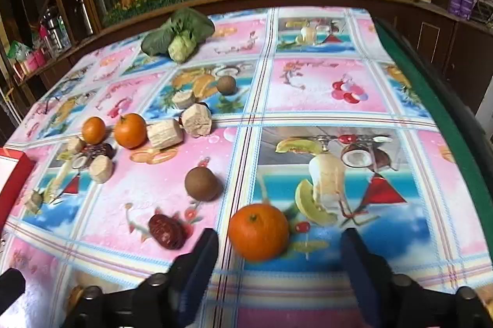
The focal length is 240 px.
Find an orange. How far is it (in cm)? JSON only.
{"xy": [259, 232], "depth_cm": 11.9}
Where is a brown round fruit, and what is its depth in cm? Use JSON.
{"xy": [201, 183], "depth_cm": 15.3}
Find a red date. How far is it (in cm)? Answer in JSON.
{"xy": [166, 230], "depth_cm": 13.7}
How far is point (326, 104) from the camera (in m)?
0.230
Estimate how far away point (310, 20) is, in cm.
36.8
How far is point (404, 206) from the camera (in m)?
0.152
